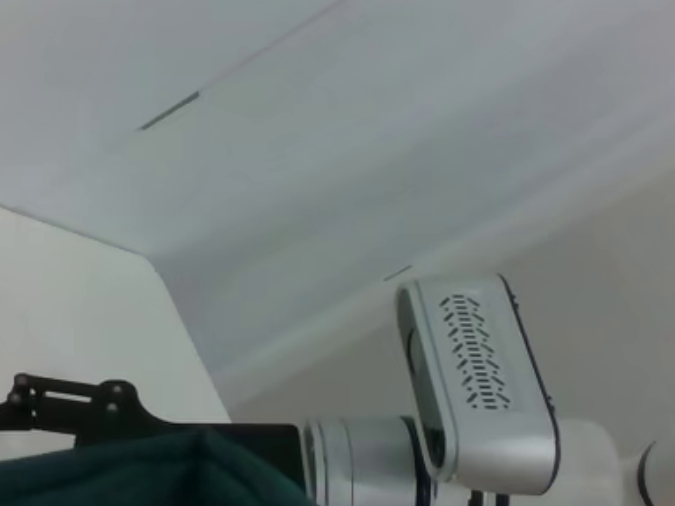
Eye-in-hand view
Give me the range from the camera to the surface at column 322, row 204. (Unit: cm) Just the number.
92.4
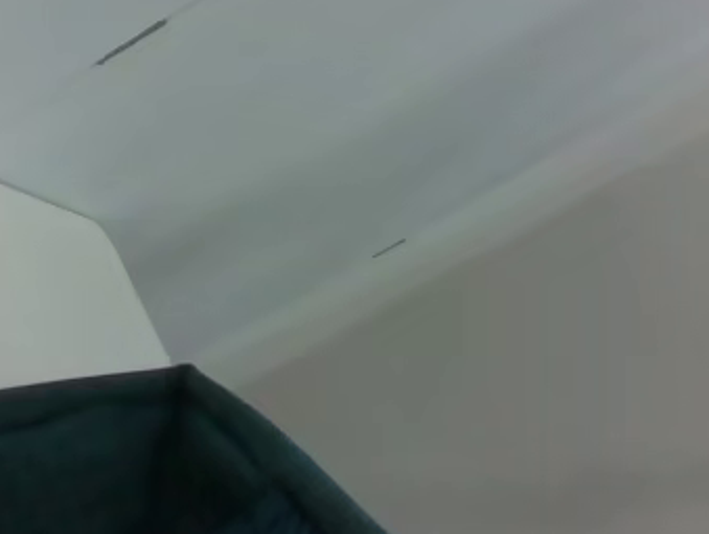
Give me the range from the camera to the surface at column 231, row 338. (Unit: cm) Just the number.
133.3
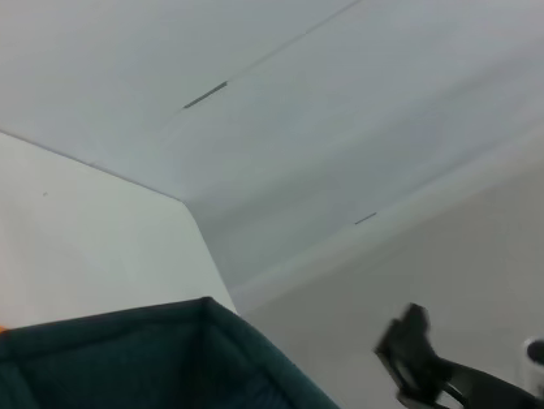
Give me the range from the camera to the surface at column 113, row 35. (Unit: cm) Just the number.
52.0
